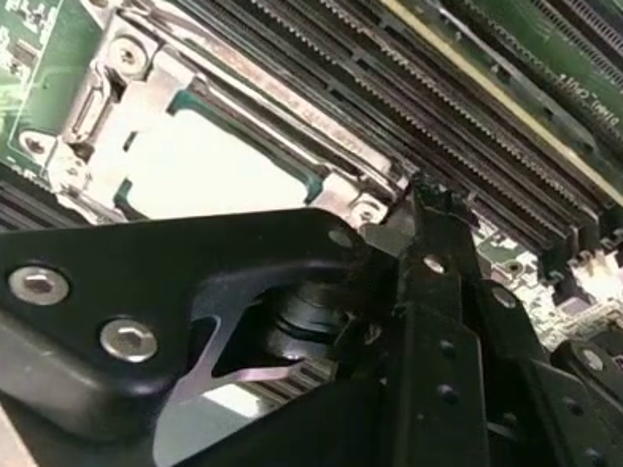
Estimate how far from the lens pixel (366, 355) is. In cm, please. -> Estimated at 10.1 centimetres.
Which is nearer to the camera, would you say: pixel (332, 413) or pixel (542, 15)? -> Pixel (332, 413) is the nearer one.
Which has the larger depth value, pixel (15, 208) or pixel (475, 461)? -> Pixel (15, 208) is more distant.
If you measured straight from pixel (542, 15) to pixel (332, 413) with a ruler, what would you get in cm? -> Approximately 9.5 centimetres.
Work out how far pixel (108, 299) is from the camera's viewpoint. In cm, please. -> It's about 7.7 centimetres away.
